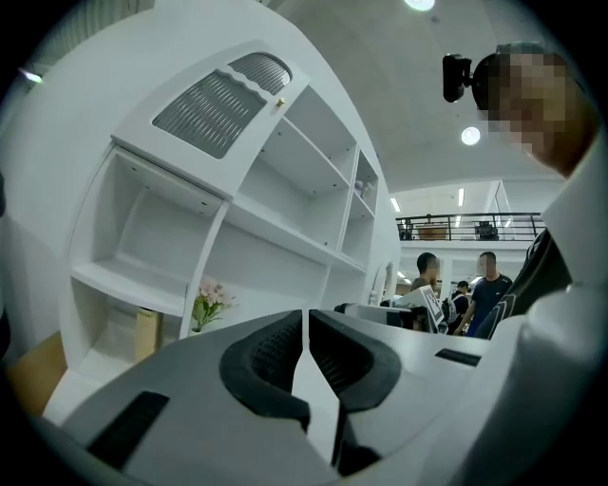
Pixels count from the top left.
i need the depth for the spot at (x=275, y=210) About 25.0 in.
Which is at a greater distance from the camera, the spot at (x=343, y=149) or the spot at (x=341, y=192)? The spot at (x=343, y=149).
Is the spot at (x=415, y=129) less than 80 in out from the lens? Nope.
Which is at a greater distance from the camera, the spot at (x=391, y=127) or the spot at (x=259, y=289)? The spot at (x=391, y=127).
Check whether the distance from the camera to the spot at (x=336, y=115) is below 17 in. Nope.
